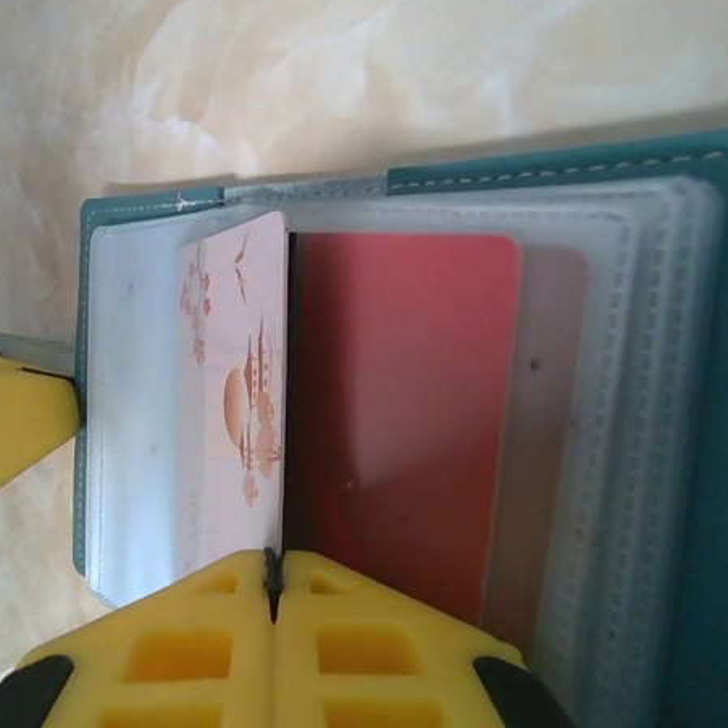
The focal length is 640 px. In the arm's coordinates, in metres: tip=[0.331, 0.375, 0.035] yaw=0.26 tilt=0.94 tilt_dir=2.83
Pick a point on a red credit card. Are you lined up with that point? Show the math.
Red credit card: pixel (402, 422)
Where the gripper would land if it went straight down: (342, 565)
Gap right in the picture ≈ 0.012 m
Gap up in the picture ≈ 0.025 m
Picture right, in the arm's axes = (cos(yaw), sin(yaw)) = (cos(0.26), sin(0.26)) = (0.966, 0.257)
Picture up, in the arm's axes = (-sin(yaw), cos(yaw)) = (-0.257, 0.966)
Move = gap right × picture right + gap up × picture up = 0.012 × (0.966, 0.257) + 0.025 × (-0.257, 0.966) = (0.005, 0.027) m
Goal = tip + move = (0.331, 0.375) + (0.005, 0.027) = (0.336, 0.402) m
Distance to move = √(0.005² + 0.027²) = 0.027 m
Lined up (within 0.02 m)? 0.027 ≥ 0.02, so no
